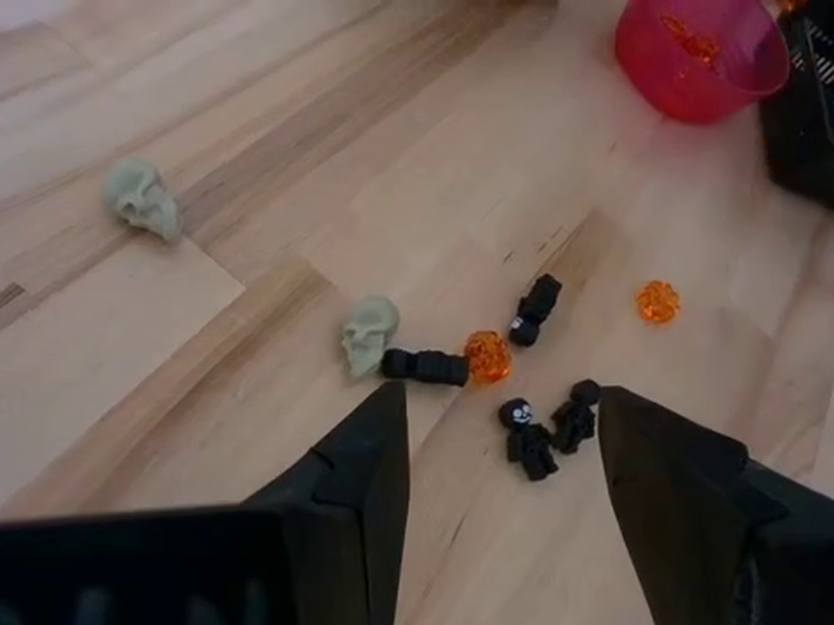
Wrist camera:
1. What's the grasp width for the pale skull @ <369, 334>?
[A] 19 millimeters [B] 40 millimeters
A
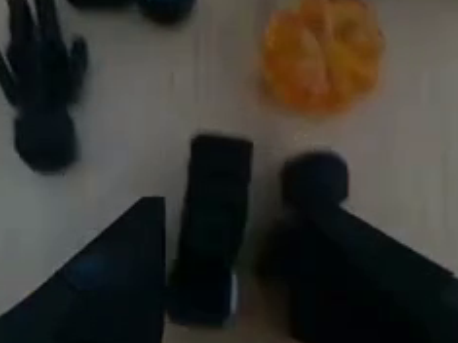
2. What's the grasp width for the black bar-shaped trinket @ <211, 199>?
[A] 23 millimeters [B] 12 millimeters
B
